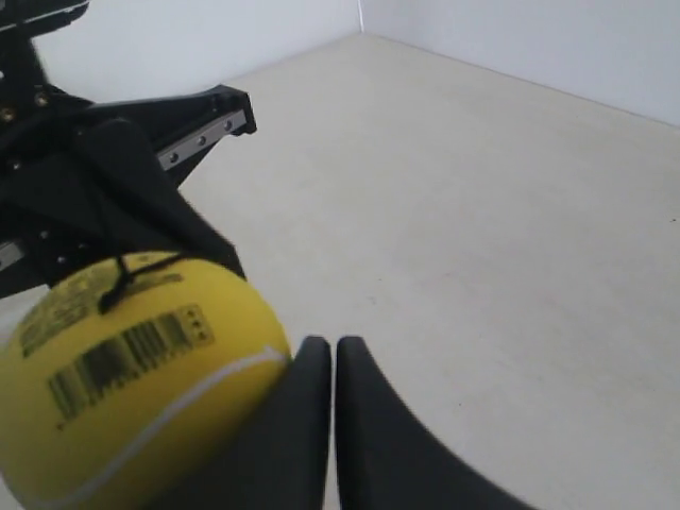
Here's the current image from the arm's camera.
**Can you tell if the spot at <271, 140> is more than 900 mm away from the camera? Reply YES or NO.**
NO

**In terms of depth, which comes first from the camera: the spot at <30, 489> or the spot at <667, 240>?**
spot at <30, 489>

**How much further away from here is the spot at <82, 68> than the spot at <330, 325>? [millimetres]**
302

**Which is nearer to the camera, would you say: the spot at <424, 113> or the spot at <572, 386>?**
spot at <572, 386>

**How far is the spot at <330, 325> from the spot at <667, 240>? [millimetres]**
284

